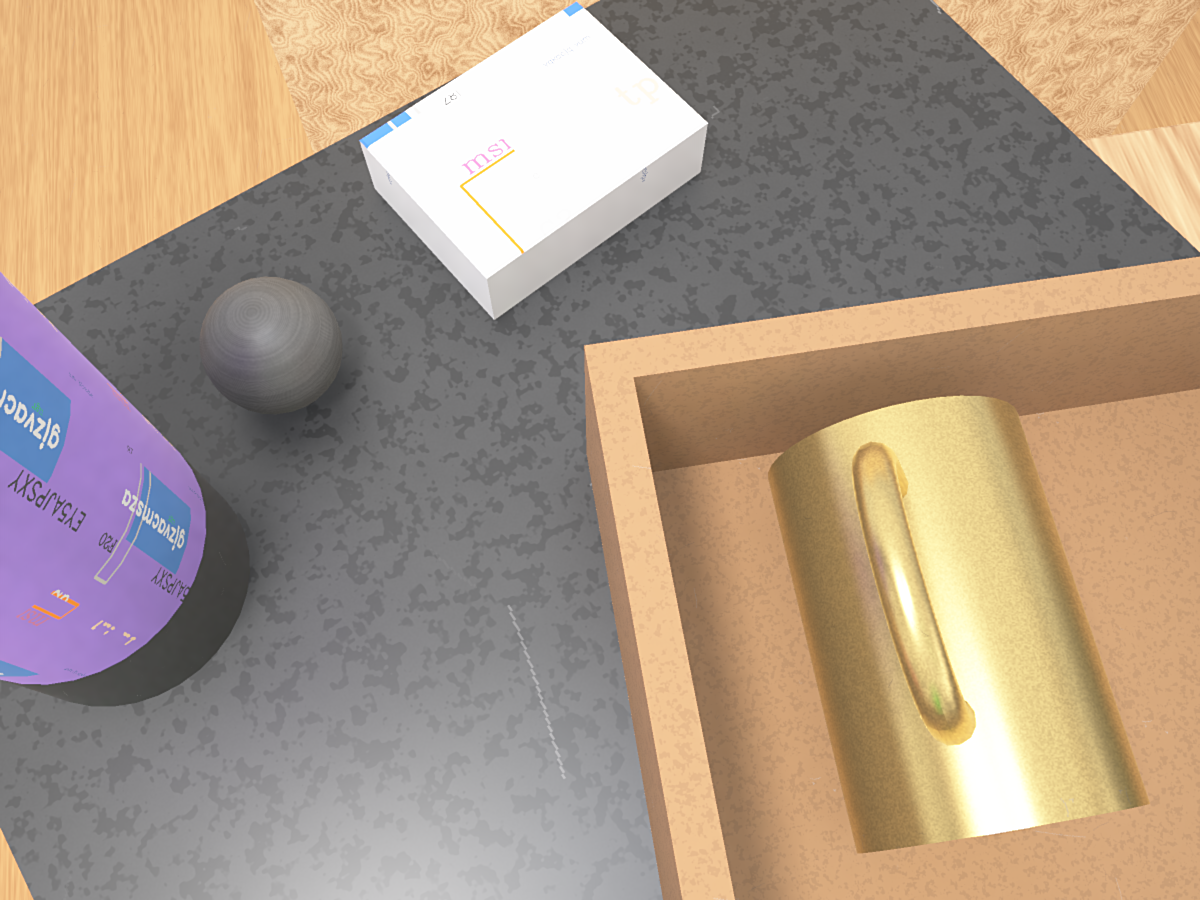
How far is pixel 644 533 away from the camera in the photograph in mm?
253

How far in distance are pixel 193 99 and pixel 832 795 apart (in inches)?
49.21

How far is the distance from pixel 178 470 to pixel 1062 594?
226mm

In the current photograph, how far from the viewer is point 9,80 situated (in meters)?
1.296

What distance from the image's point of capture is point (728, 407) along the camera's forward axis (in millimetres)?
297

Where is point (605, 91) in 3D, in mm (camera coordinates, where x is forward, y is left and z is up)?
(360, -2, 122)

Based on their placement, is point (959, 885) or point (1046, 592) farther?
point (959, 885)

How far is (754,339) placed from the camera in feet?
0.894

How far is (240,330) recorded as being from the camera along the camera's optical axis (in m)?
0.310

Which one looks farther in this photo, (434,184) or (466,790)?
(434,184)

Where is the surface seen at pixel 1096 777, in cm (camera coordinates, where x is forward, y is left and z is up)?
(23.6, -11.1, -7.3)

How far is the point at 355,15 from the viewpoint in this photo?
62.6 centimetres

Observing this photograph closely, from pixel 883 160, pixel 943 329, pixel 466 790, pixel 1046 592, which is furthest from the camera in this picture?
pixel 883 160

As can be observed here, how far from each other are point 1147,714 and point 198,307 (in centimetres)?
32.6

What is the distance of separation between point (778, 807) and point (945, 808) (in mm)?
69

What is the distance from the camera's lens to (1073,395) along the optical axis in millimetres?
334

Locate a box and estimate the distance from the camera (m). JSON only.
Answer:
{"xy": [535, 157], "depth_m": 0.350}

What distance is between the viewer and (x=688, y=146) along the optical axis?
36.0cm
